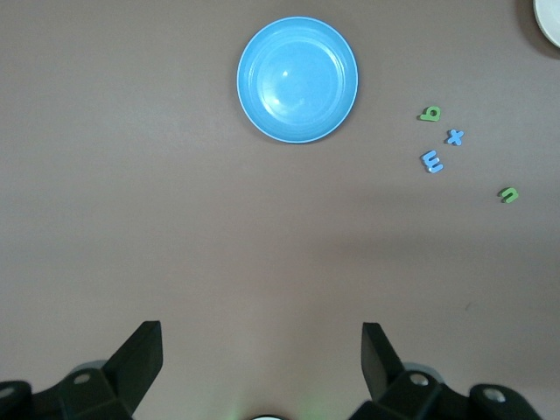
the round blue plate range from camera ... 57.4 cm
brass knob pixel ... can't see any brass knob
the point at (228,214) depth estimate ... 62.5 cm
